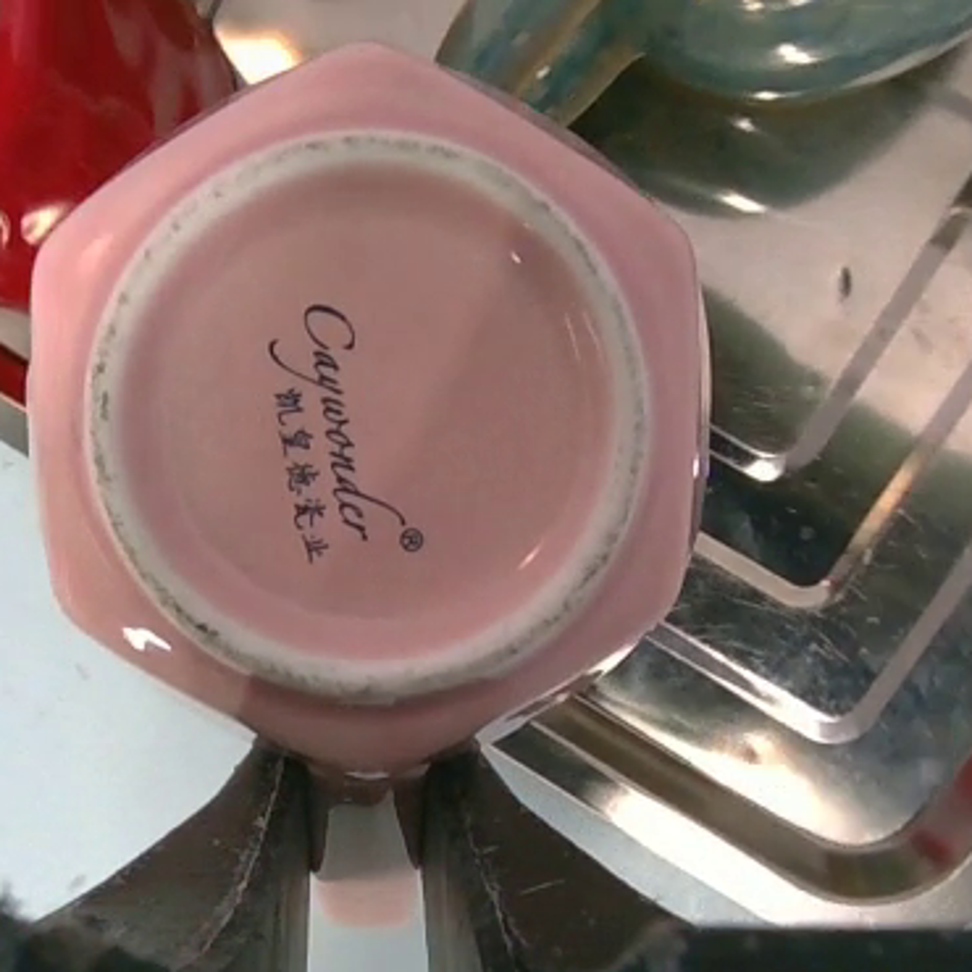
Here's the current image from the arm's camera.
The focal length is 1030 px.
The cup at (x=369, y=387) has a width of 2.6 in.
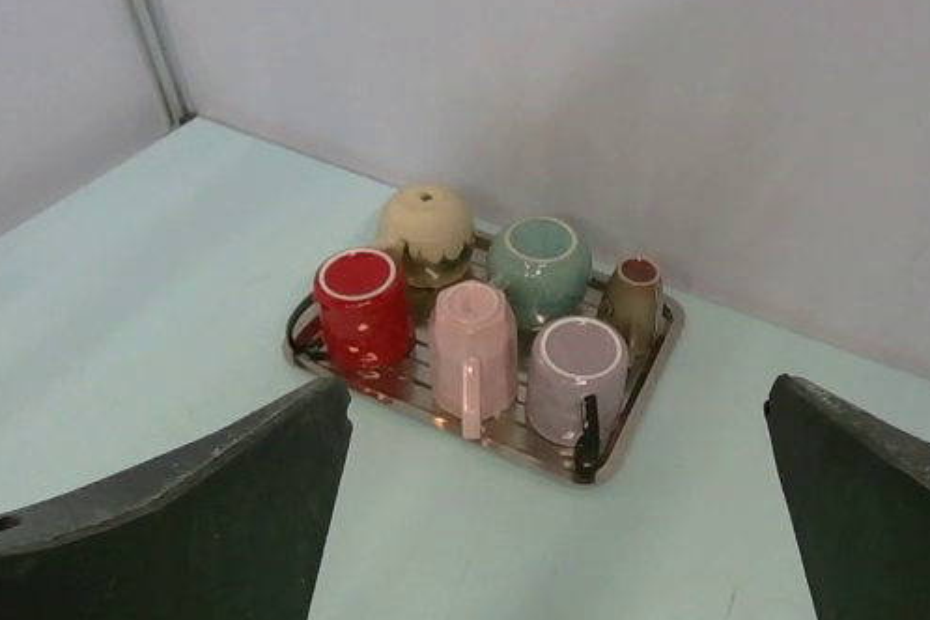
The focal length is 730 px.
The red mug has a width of 3.1 in.
